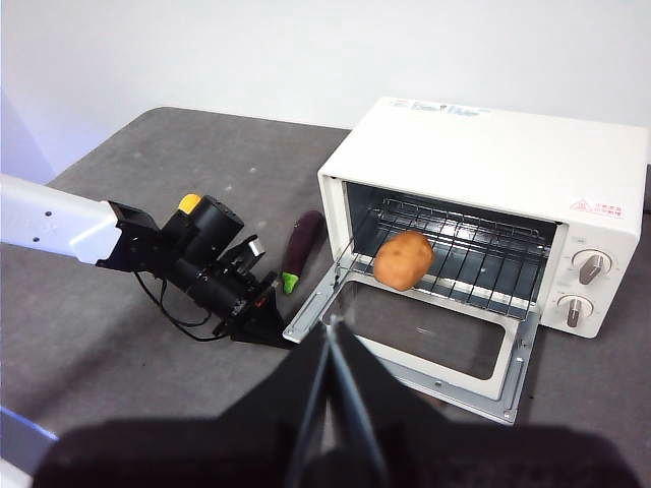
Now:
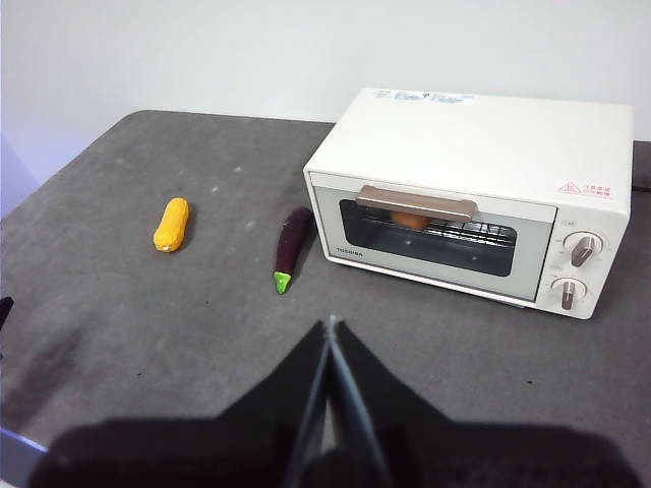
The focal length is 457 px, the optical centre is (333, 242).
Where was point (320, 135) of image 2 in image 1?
[336, 141]
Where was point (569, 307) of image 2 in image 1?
[574, 325]
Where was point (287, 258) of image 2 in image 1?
[295, 259]
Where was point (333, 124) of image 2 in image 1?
[349, 131]
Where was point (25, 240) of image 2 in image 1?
hidden
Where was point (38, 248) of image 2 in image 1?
hidden
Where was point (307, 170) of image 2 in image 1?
[321, 174]
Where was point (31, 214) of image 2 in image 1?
hidden
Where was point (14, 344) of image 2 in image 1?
[23, 327]
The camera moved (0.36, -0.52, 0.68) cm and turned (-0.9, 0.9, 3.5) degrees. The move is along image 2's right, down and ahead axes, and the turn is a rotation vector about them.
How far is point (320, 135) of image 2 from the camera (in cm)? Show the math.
Match in image 1: (336, 141)
Lens distortion: small
With the camera's turn undone = (336, 141) rotated by (0.9, -0.9, -3.5) degrees = (322, 134)
Parallax in x = 322 - 320 = 2 px, too small to triangulate
Depth ≈ 98.3 cm
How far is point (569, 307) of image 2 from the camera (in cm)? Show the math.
Match in image 1: (574, 325)
Lens distortion: small
With the camera's turn undone = (574, 325) rotated by (0.9, -0.9, -3.5) degrees = (569, 302)
Parallax in y = 302 - 307 = -5 px, too small to triangulate
Depth ≈ 53.8 cm
